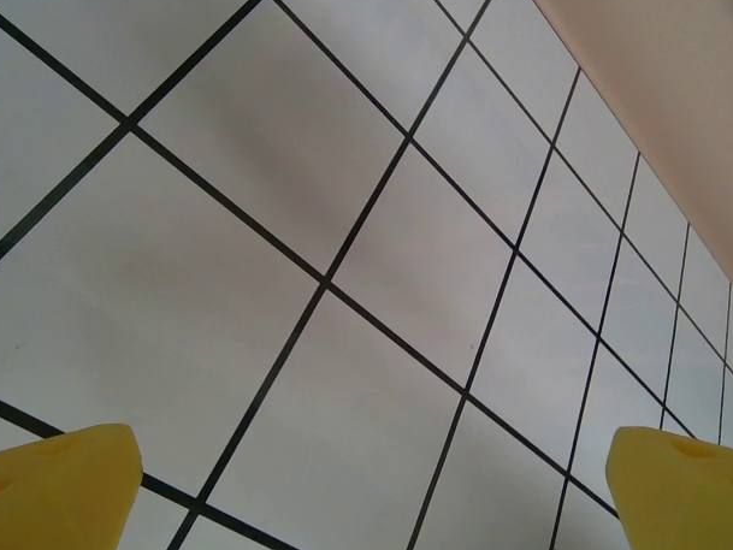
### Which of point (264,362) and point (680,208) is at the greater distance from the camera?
Point (680,208) lies farther out.

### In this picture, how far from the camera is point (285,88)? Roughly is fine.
22 cm, roughly.

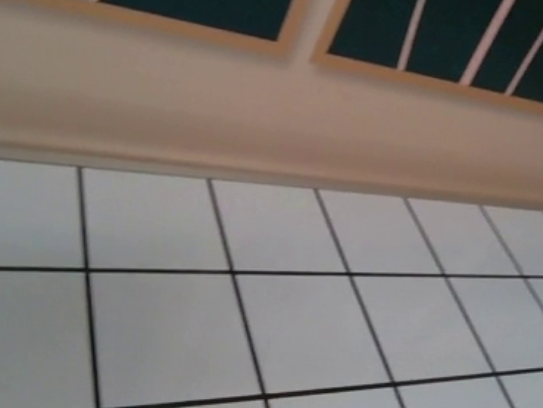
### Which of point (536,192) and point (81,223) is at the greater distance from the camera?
Point (536,192) lies farther out.

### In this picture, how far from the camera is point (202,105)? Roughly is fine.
48 cm, roughly.

